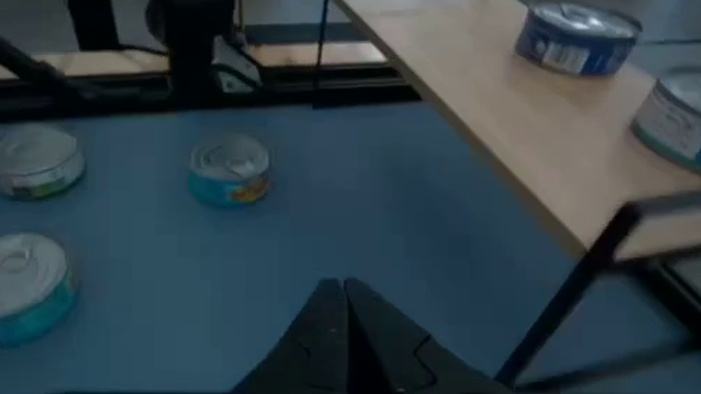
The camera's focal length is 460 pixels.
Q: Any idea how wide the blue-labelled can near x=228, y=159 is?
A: 7.3 cm
